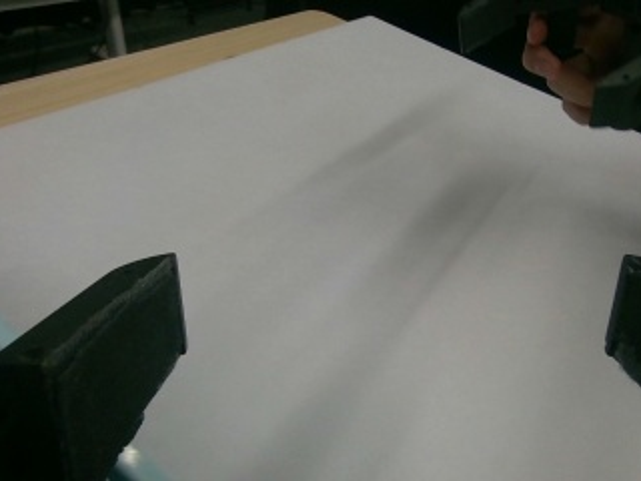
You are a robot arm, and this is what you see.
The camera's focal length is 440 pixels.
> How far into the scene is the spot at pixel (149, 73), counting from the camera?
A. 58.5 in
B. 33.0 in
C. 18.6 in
C
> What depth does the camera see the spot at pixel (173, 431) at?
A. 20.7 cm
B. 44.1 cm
A
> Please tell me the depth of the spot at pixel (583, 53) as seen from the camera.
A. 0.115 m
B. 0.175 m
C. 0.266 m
C
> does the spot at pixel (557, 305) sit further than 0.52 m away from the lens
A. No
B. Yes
A
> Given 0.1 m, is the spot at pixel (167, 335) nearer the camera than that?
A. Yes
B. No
A
